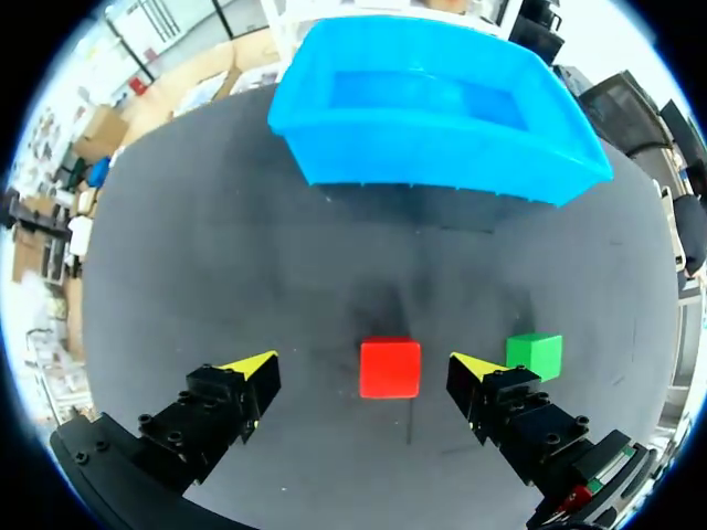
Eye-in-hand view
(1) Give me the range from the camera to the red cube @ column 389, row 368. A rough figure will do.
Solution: 11 cm
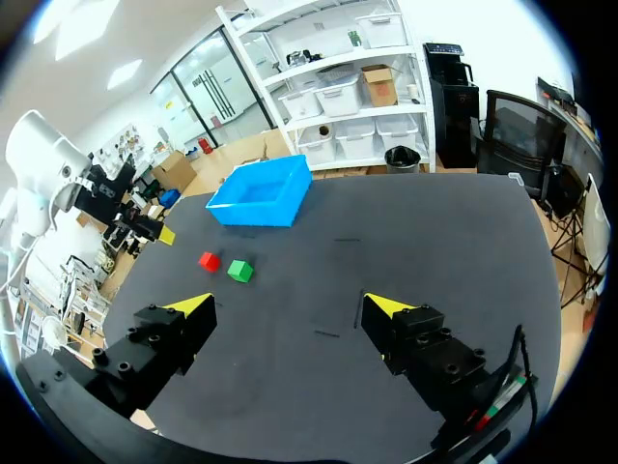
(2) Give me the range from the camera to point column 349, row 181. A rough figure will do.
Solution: 44 cm
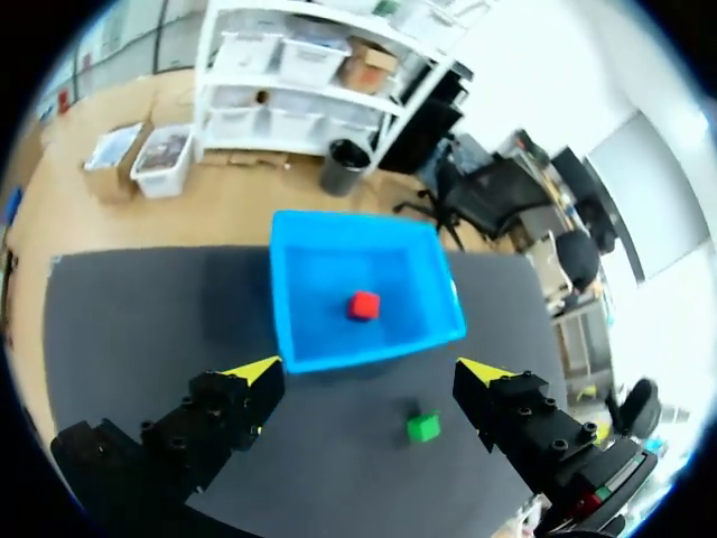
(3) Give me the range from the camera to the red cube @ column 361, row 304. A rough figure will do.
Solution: 28 cm
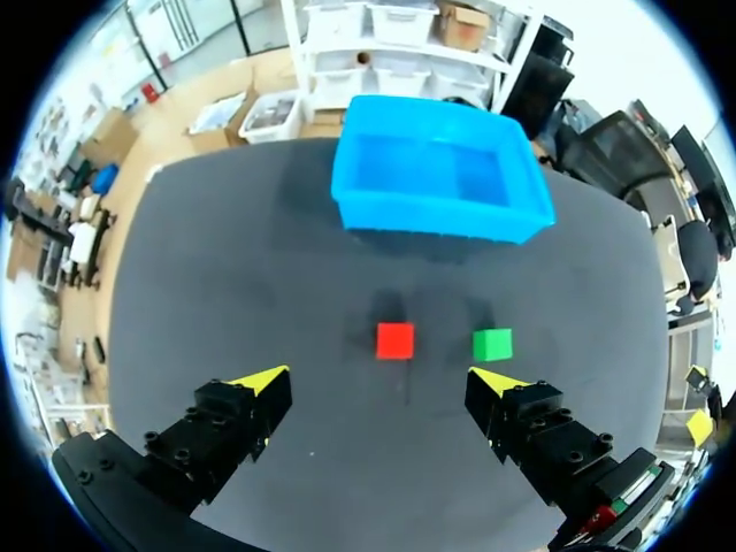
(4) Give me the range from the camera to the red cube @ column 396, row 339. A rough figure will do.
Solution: 21 cm
